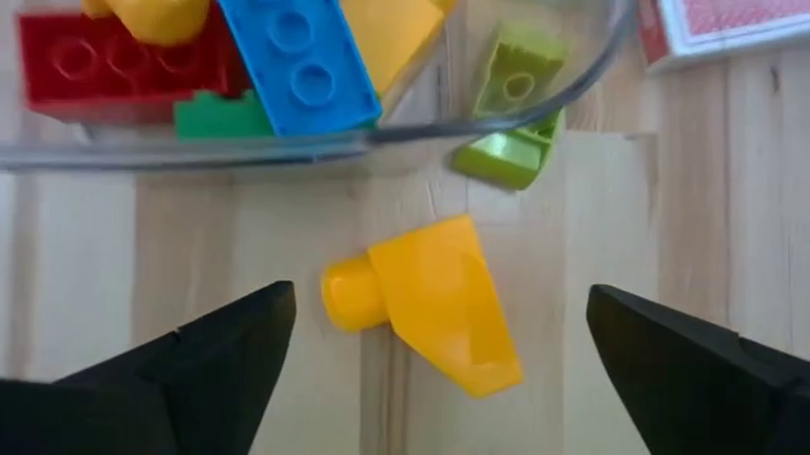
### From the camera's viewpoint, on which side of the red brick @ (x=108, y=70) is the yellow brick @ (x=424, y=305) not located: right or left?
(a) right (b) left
(b)

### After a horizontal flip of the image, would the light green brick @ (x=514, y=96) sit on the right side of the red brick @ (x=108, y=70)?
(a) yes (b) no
(b)

